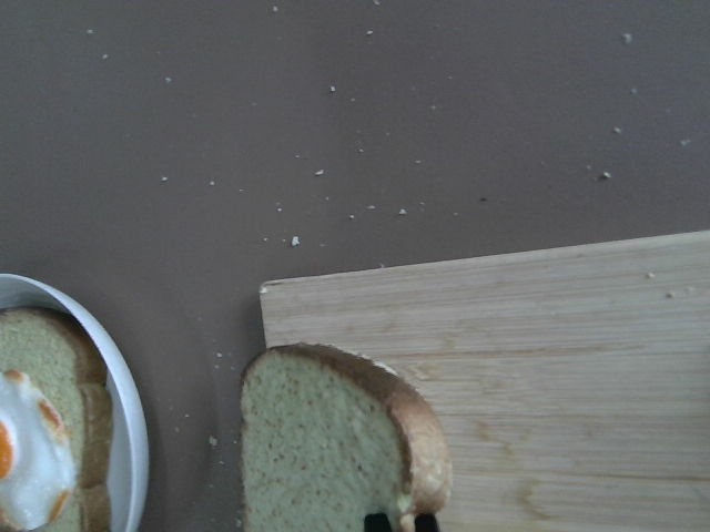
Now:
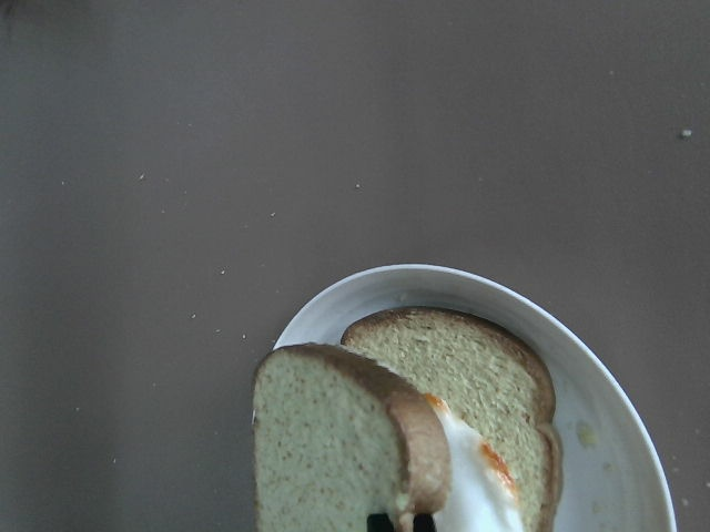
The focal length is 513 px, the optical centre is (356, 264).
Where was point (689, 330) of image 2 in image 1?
[171, 310]
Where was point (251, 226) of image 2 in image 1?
out of view
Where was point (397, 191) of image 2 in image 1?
[14, 216]
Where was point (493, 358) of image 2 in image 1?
[53, 340]
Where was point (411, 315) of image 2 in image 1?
[7, 312]
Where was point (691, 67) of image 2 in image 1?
[162, 131]
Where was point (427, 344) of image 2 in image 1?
[18, 333]
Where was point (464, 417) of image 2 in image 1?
[38, 385]
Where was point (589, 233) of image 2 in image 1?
[120, 245]
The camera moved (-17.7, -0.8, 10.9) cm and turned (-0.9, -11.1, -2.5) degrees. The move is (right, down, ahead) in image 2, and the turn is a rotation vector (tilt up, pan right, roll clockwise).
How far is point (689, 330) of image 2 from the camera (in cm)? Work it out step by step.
Same point in image 1: (171, 310)
Lens distortion: small
With the camera's turn undone = (171, 310) rotated by (0.9, 11.1, 2.5) degrees = (276, 294)
Disparity in x = 276 - 689 = -413 px
Pixels from centre = 276 - 356 = -80 px
Depth = (focal length * move right - pixels from centre * move ahead) / disparity = (513 * (-17.7) - (-80) * 10.9) / (-413) = (-9080.1 - (-872)) / (-413) = -8208.1 / (-413) = 19.9 cm
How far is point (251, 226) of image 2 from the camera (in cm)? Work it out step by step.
Same point in image 1: out of view, so can't triangulate
Estimated depth: about 32.2 cm
